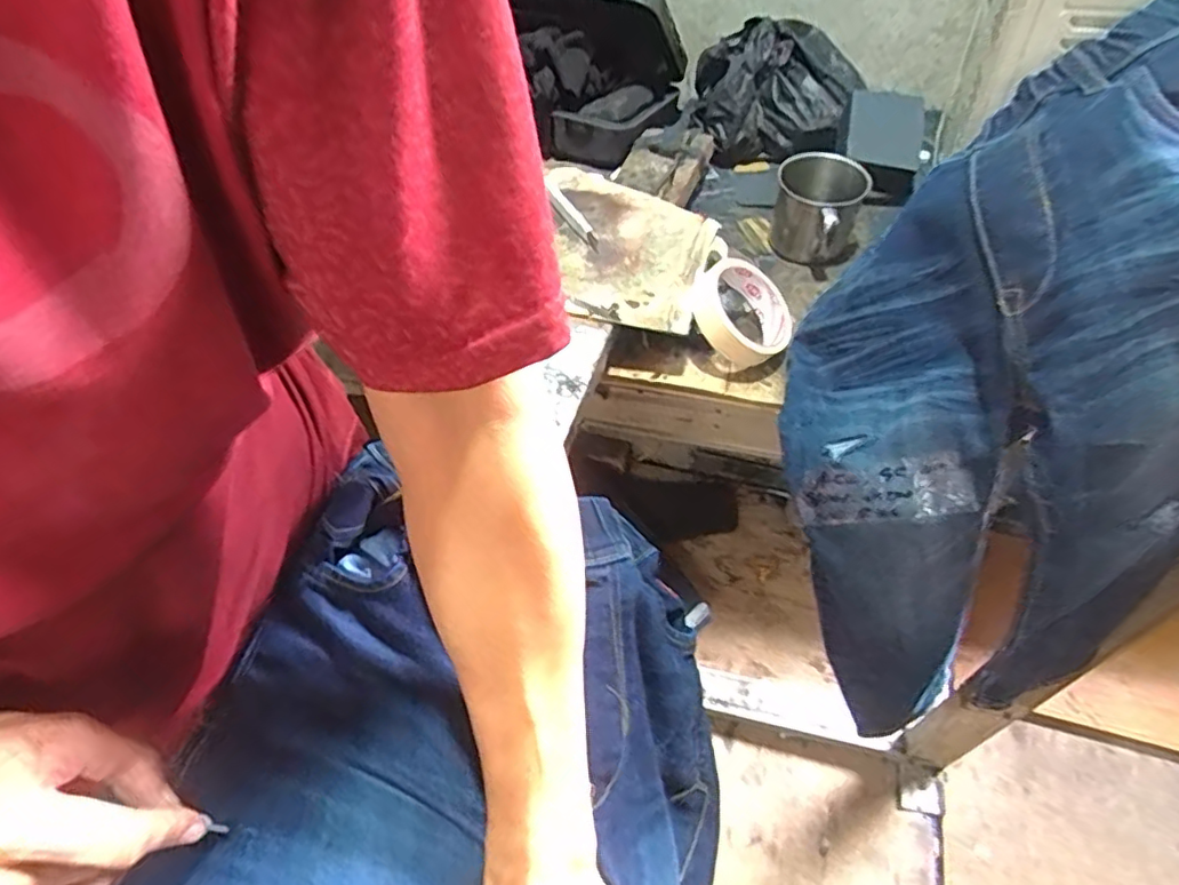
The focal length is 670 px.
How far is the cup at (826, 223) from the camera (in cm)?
66.0
